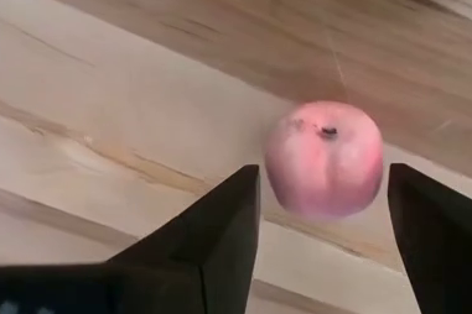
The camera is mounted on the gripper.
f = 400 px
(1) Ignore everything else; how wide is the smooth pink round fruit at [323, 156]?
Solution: About 28 millimetres across.
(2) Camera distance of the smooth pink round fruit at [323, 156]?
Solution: Close to 94 millimetres.
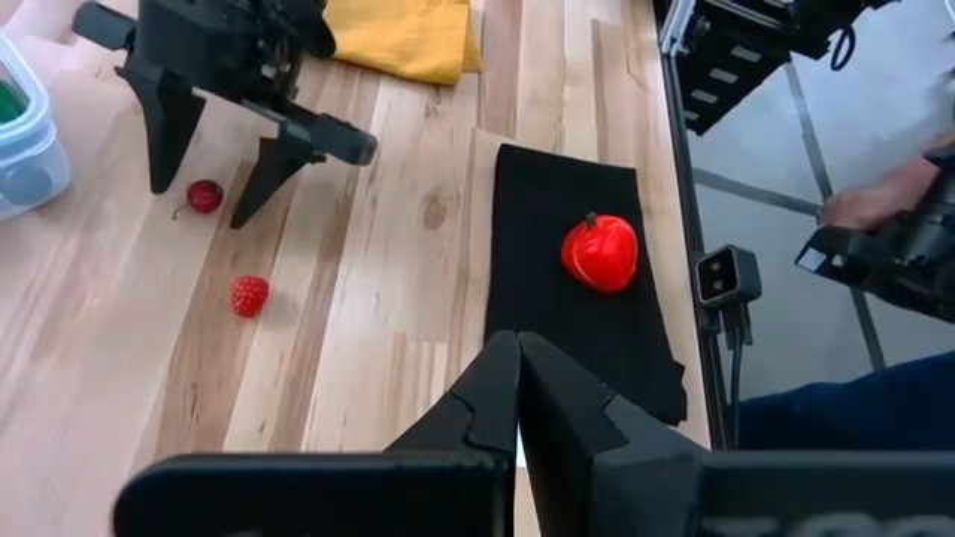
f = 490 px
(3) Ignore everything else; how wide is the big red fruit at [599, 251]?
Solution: About 57 millimetres across.
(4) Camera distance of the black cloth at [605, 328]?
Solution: Close to 384 millimetres.
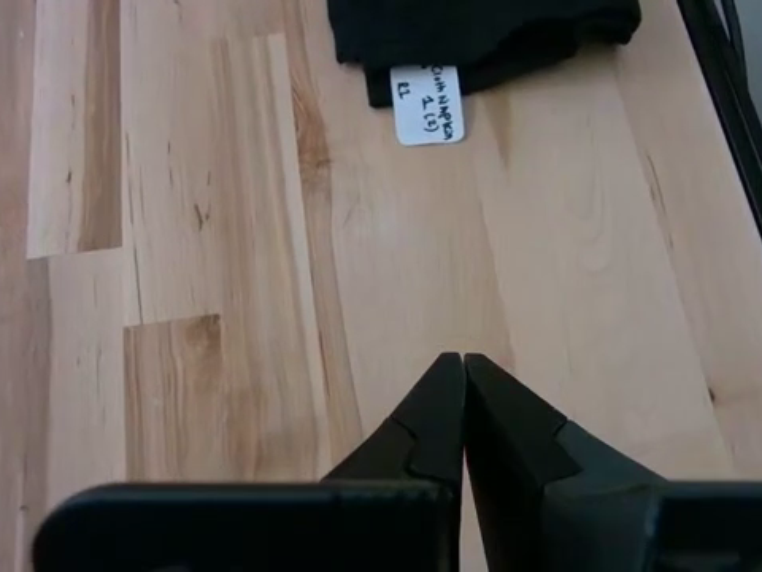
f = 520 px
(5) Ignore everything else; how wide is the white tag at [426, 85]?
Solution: About 35 millimetres across.
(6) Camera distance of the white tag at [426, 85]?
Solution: Close to 268 millimetres.
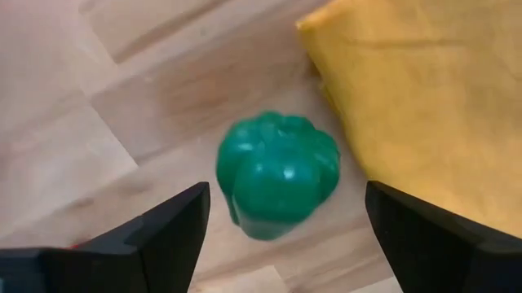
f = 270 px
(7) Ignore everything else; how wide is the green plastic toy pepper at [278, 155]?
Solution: About 46 millimetres across.
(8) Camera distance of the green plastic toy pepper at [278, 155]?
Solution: Close to 89 millimetres.
